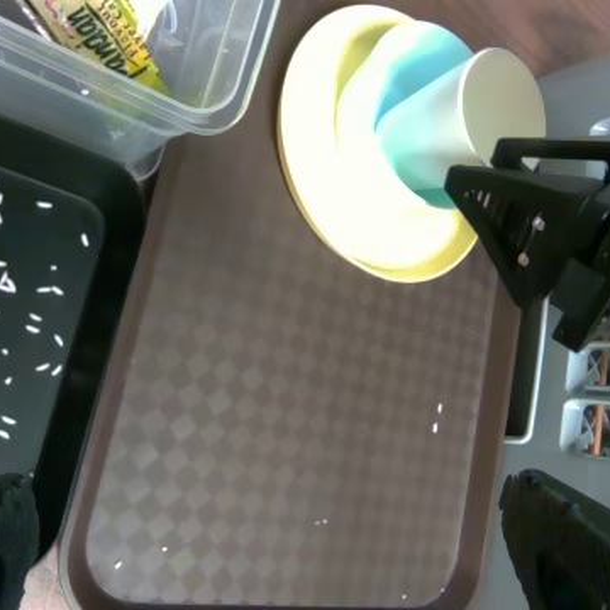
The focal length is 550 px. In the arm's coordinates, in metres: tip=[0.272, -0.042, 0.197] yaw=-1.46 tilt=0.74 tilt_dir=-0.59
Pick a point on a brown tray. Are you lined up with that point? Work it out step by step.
Brown tray: at (283, 488)
Going straight down, the gripper lands at: (54, 404)
Offset right in the image ≈ 0.134 m
Offset up in the image ≈ -0.055 m
Image right, in the arm's axes = (cos(yaw), sin(yaw)) = (cos(-1.46), sin(-1.46)) = (0.111, -0.994)
Image up, in the arm's axes = (-sin(yaw), cos(yaw)) = (0.994, 0.111)
Move = offset right * image right + offset up * image up = 0.134 * (0.111, -0.994) + (-0.055) * (0.994, 0.111) = (-0.040, -0.139) m
Target = tip + move = (0.272, -0.042) + (-0.040, -0.139) = (0.232, -0.181) m
Length of the move = sqrt((-0.040)^2 + (-0.139)^2) = 0.145 m
Lined up (within 0.02 m)? 0.145 >= 0.02, so no
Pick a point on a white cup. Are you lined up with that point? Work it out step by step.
White cup: at (478, 107)
Going straight down, the gripper lands at: (54, 404)
Offset right in the image ≈ 0.196 m
Offset up in the image ≈ 0.161 m
Image right, in the arm's axes = (cos(yaw), sin(yaw)) = (cos(-1.46), sin(-1.46)) = (0.111, -0.994)
Image up, in the arm's axes = (-sin(yaw), cos(yaw)) = (0.994, 0.111)
Move = offset right * image right + offset up * image up = 0.196 * (0.111, -0.994) + 0.161 * (0.994, 0.111) = (0.182, -0.177) m
Target = tip + move = (0.272, -0.042) + (0.182, -0.177) = (0.454, -0.219) m
Length of the move = sqrt(0.182^2 + (-0.177)^2) = 0.254 m
Lined up (within 0.02 m)? 0.254 >= 0.02, so no
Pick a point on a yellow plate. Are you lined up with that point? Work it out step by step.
Yellow plate: at (339, 41)
Going straight down, the gripper lands at: (54, 404)
Offset right in the image ≈ 0.163 m
Offset up in the image ≈ 0.229 m
Image right, in the arm's axes = (cos(yaw), sin(yaw)) = (cos(-1.46), sin(-1.46)) = (0.111, -0.994)
Image up, in the arm's axes = (-sin(yaw), cos(yaw)) = (0.994, 0.111)
Move = offset right * image right + offset up * image up = 0.163 * (0.111, -0.994) + 0.229 * (0.994, 0.111) = (0.246, -0.137) m
Target = tip + move = (0.272, -0.042) + (0.246, -0.137) = (0.518, -0.179) m
Length of the move = sqrt(0.246^2 + (-0.137)^2) = 0.282 m
Lined up (within 0.02 m)? 0.282 >= 0.02, so no
